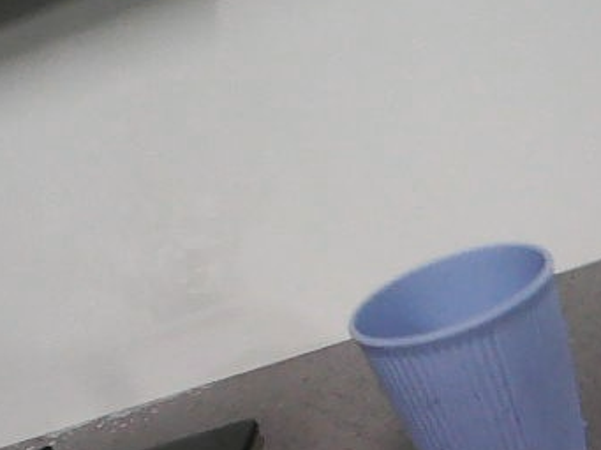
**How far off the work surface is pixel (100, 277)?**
~0.098m

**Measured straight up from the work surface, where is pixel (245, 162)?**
~0.141m

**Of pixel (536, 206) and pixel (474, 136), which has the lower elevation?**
pixel (536, 206)

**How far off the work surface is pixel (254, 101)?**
~0.176m

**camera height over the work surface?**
~0.222m

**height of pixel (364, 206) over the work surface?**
~0.085m

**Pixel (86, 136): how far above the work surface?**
~0.192m

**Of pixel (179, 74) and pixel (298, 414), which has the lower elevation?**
pixel (298, 414)

